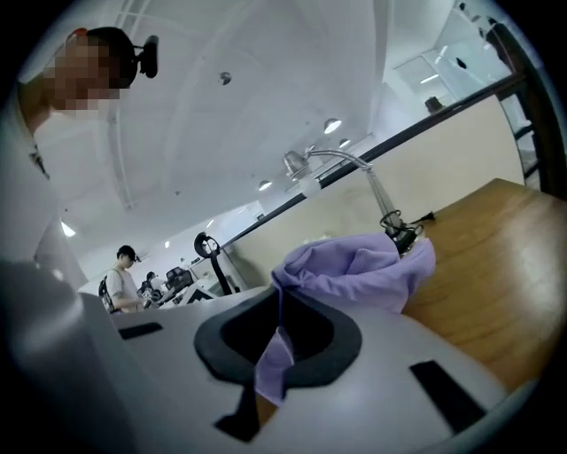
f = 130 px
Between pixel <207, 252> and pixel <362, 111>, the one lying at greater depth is pixel <362, 111>.
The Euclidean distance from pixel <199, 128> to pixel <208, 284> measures 9.9ft.
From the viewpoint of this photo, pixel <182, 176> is 9.6ft away.
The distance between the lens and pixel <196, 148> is 8.6ft.
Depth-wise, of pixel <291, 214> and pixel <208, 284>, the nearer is pixel <291, 214>.
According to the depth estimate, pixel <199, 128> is 7.3ft from the camera.
